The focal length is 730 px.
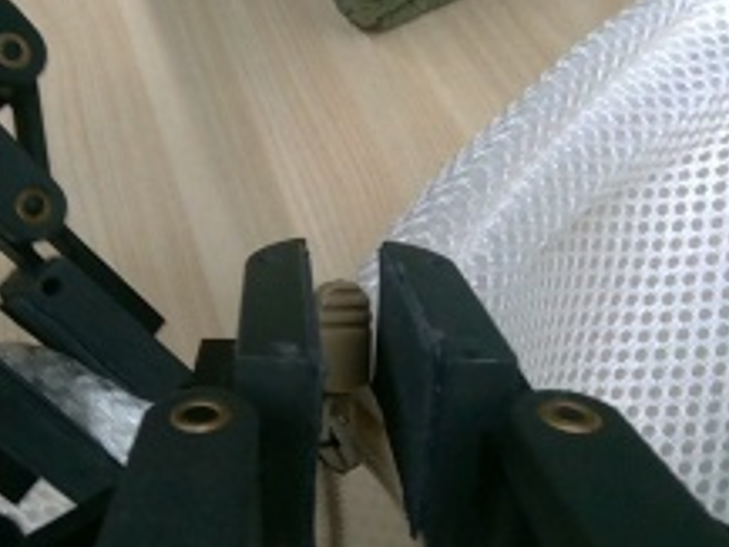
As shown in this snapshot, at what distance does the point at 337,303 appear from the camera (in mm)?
97

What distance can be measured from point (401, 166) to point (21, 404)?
5.16 inches

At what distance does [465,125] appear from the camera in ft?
0.69

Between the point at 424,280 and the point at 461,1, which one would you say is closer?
the point at 424,280

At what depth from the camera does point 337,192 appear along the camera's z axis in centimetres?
20.4

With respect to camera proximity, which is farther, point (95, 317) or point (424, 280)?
point (95, 317)

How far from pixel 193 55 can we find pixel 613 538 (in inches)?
8.12

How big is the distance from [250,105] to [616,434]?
0.567 ft

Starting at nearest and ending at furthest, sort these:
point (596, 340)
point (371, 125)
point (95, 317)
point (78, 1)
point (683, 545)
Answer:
1. point (683, 545)
2. point (95, 317)
3. point (596, 340)
4. point (371, 125)
5. point (78, 1)

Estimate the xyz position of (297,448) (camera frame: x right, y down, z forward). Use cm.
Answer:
(-0.7, 1.7, 7.0)

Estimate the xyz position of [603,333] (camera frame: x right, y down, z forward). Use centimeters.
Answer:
(5.4, 1.4, 17.4)

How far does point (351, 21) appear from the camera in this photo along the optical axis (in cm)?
22.3

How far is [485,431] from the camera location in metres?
0.07

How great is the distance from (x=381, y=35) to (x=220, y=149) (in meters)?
0.06

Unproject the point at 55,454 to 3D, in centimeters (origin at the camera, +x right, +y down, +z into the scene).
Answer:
(-4.5, 2.6, 10.2)

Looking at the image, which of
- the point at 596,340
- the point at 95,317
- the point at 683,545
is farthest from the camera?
the point at 596,340

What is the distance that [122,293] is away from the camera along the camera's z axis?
4.37 inches

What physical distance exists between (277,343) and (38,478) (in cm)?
5.4

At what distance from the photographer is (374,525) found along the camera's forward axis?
169 mm

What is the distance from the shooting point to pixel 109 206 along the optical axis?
0.21m

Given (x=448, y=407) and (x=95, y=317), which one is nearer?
(x=448, y=407)

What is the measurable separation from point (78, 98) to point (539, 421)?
0.20m

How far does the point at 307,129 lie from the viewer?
0.697ft
